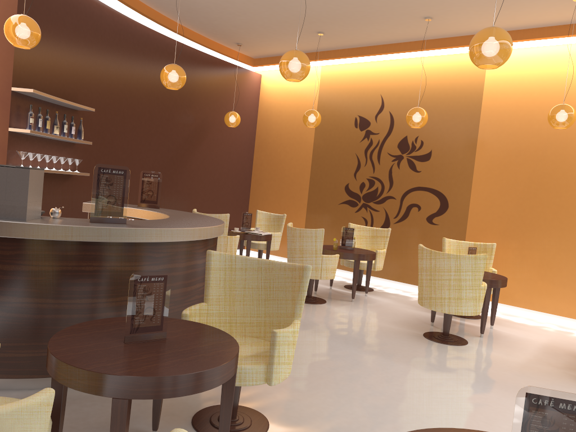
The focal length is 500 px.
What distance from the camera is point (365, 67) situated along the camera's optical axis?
892cm

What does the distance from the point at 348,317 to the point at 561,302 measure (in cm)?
320

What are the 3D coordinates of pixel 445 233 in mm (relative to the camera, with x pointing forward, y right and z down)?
(7965, 2519, 283)

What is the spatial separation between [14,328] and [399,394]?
2.75 metres

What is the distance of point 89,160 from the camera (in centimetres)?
708

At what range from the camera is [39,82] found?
5962 mm

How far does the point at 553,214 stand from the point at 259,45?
5611mm

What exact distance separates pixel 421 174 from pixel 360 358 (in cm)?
447

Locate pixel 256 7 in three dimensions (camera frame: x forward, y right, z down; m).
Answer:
(7.10, -0.44, -2.97)

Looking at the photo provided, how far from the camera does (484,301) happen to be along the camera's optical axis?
225 inches

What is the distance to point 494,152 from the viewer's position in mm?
7537

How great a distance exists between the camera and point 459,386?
13.5 ft

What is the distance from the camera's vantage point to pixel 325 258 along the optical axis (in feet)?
21.1

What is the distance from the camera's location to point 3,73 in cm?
549

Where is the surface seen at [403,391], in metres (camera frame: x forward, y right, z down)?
(3.87, 0.90, 1.36)

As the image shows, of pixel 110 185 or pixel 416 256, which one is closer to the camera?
pixel 110 185

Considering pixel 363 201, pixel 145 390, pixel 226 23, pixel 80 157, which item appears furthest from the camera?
pixel 363 201

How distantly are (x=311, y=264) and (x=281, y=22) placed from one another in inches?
150

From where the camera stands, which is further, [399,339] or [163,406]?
[399,339]

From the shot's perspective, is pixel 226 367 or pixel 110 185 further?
pixel 110 185

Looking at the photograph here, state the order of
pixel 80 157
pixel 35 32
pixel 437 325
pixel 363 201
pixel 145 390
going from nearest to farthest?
pixel 145 390 < pixel 35 32 < pixel 437 325 < pixel 80 157 < pixel 363 201

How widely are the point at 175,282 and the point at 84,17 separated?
4648 mm

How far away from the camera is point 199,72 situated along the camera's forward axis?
9.08 m
